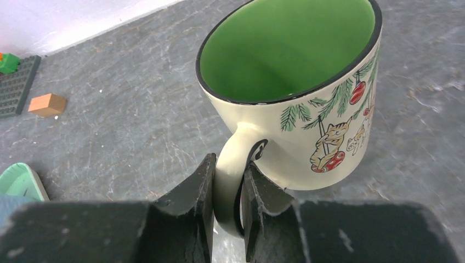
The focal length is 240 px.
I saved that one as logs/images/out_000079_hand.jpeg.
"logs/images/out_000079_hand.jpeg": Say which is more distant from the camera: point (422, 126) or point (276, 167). point (422, 126)
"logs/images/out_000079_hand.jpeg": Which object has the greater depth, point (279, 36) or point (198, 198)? point (279, 36)
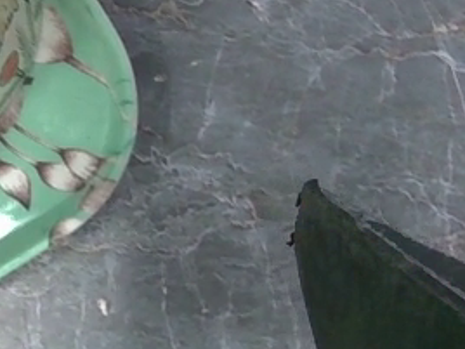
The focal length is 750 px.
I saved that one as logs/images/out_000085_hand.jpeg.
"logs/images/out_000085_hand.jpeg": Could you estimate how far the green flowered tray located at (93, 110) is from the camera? roughly 23.6 centimetres
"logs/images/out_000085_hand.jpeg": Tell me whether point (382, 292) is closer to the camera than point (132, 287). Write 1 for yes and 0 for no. 1
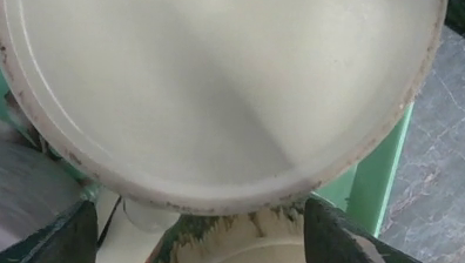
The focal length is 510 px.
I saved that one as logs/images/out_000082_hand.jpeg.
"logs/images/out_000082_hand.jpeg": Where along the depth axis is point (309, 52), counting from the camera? roughly 11.5 centimetres
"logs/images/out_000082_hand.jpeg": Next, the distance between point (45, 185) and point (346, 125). roughly 12.3 centimetres
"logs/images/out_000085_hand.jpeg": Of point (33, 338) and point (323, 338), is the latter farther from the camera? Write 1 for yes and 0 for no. 0
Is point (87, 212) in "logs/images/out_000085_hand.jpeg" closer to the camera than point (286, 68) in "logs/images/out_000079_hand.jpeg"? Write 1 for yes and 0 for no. 0
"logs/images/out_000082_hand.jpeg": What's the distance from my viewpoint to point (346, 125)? roughly 12.2 centimetres
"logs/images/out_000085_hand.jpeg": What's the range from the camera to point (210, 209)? roughly 23.8 centimetres
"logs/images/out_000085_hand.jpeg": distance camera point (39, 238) roughly 21.9 centimetres
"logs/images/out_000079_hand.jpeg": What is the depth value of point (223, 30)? roughly 15.7 centimetres
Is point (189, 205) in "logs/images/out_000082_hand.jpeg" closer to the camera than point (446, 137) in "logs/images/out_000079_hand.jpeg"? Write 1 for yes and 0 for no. 1
